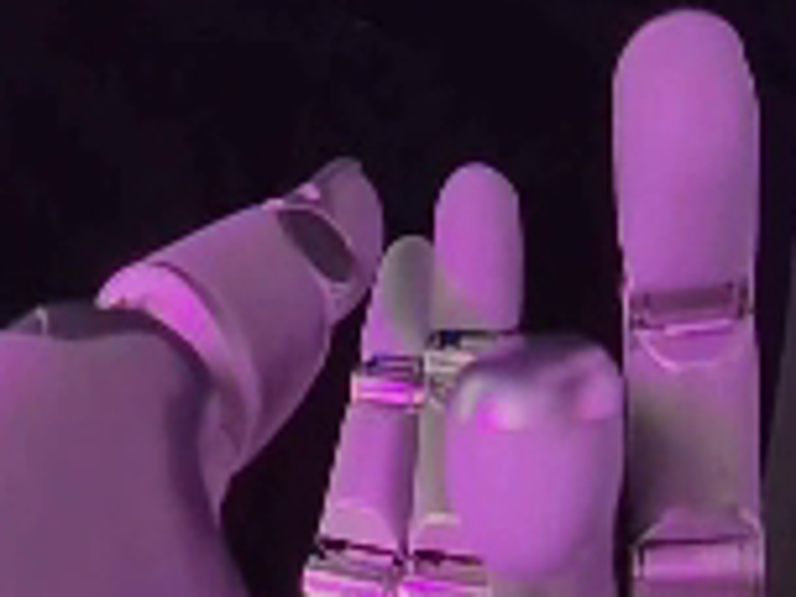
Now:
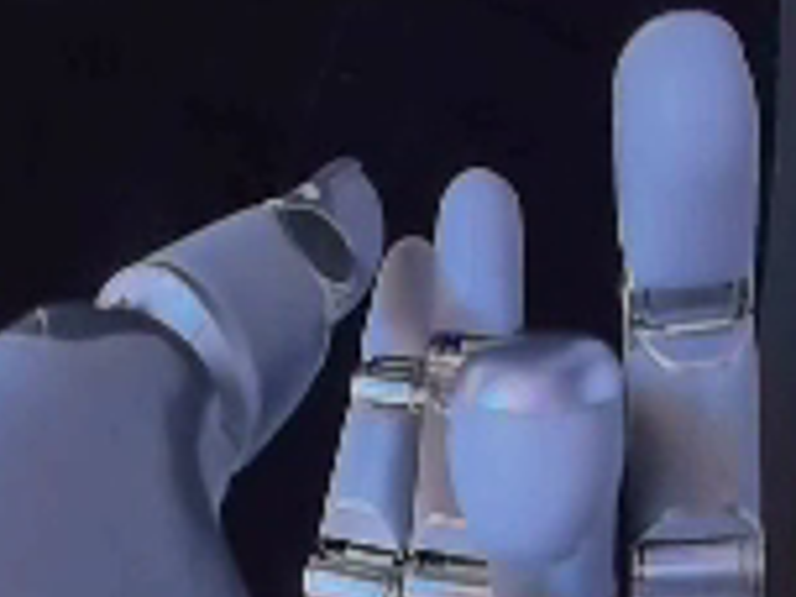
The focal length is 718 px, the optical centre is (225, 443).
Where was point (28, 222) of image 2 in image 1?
[42, 201]
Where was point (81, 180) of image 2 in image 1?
[94, 156]
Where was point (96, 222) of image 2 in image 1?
[111, 197]
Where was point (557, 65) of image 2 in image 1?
[574, 19]
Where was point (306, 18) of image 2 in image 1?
out of view
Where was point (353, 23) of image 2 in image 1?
out of view
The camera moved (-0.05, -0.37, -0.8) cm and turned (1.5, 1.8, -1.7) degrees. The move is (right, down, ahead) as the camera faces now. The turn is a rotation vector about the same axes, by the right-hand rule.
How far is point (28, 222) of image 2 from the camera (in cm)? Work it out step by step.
In image 1: (42, 201)
Lens distortion: too large to triangulate
Depth ≈ 66.2 cm
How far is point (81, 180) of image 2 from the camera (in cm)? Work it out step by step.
In image 1: (94, 156)
Lens distortion: too large to triangulate
Depth ≈ 66.0 cm
